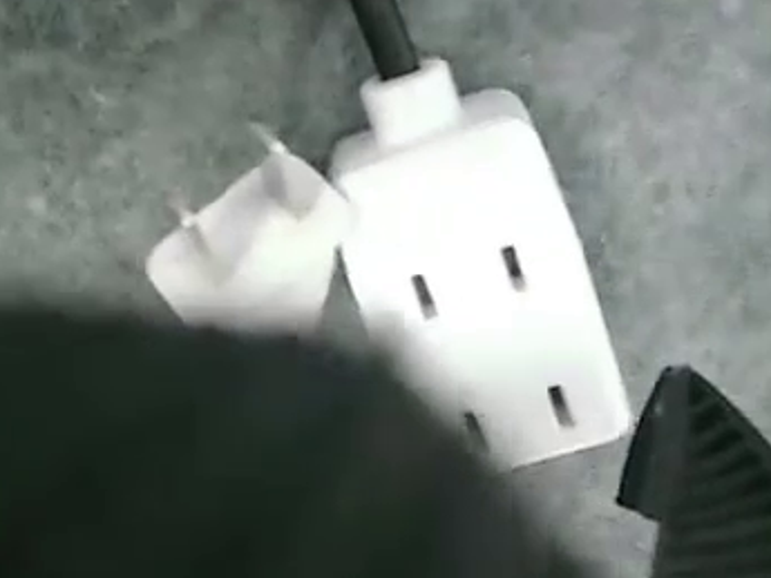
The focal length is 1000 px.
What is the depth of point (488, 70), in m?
0.141
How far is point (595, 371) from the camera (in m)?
0.140
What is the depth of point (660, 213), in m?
0.151
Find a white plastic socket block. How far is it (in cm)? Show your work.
Pixel: (470, 277)
Opposite edges: (395, 80), (539, 460)
Span in pixels = sqrt((539 - 395)**2 + (460 - 80)**2) = 406 px
Physical span ~ 5.8 cm
Distance = focal length * physical span / span in pixels = 1000 * 5.8 / 406 = 14.3 cm
